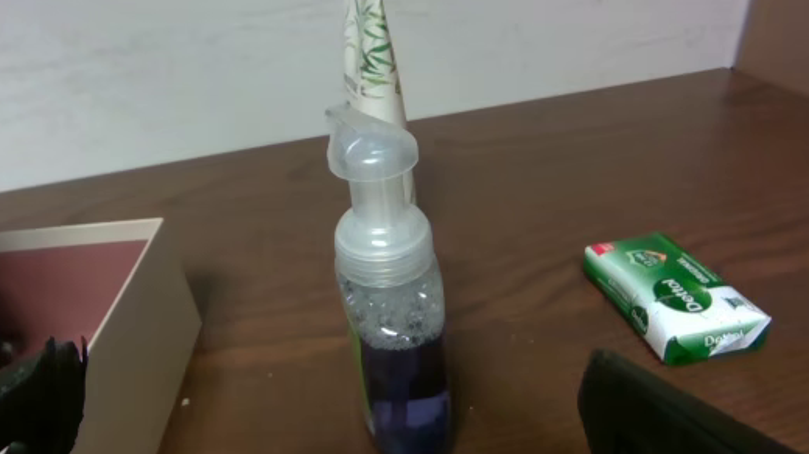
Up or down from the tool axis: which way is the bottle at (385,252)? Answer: Move the gripper down.
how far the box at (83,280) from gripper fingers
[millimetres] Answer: I estimate 312 millimetres.
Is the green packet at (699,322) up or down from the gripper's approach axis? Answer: Shift down.
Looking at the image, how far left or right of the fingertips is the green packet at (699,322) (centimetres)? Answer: I'd say 19.9 centimetres right.
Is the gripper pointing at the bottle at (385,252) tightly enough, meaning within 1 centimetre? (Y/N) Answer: N
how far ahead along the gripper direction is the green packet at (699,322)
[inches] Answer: 5.9 inches.
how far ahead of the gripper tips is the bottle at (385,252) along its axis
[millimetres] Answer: Close to 95 millimetres.
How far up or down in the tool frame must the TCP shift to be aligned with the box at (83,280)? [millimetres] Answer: It's 126 millimetres down in the gripper's frame.
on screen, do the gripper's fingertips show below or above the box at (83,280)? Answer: In the camera image, the gripper's fingertips are below the box at (83,280).
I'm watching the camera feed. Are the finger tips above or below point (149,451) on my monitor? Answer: The finger tips appear above point (149,451) in the image.
